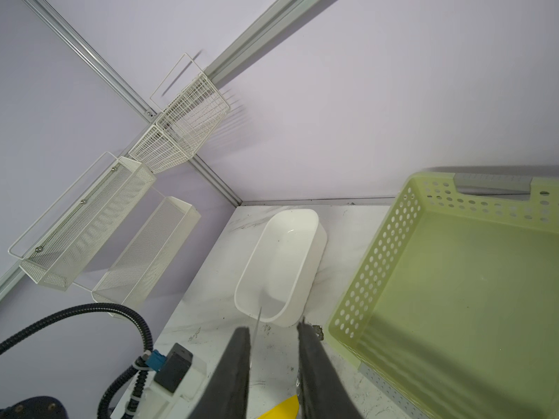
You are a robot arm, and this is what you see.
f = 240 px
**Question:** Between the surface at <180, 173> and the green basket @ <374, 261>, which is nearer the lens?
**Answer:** That's the green basket @ <374, 261>.

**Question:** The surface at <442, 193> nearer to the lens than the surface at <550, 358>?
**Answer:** no

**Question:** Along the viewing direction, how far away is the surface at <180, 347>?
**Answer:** The camera is 10.6 inches from the surface at <180, 347>.

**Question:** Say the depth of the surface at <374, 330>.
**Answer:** Close to 14.9 inches.

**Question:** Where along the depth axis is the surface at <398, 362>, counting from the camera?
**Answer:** Close to 13.3 inches.

